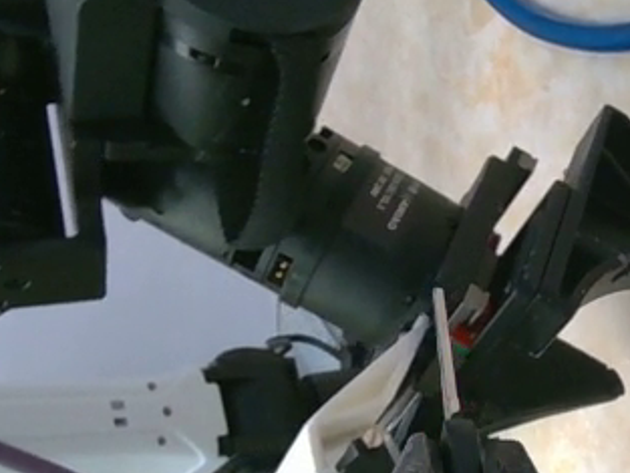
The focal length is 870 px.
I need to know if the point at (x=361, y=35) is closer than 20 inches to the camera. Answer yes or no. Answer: no
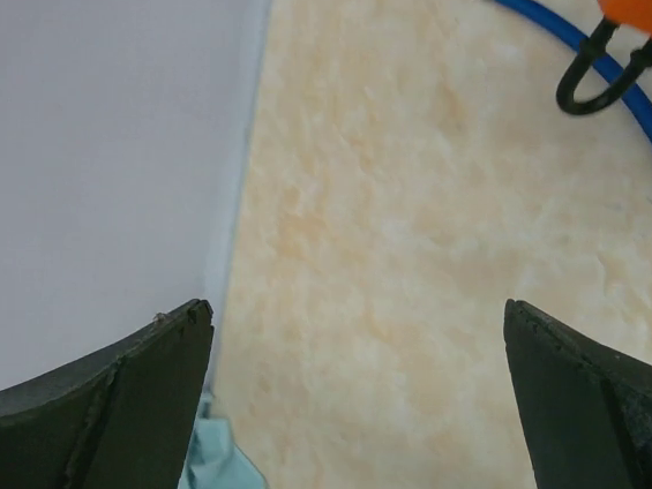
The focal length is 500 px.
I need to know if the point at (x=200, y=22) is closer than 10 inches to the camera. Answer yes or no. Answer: no
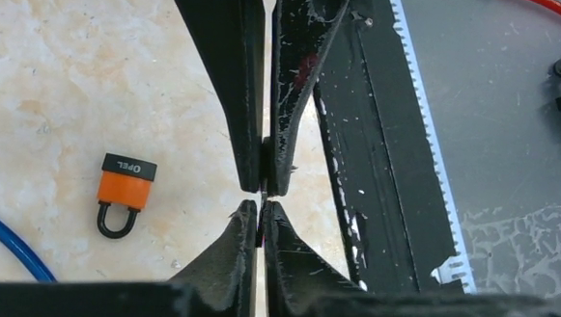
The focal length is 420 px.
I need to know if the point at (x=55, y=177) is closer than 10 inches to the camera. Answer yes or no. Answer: no
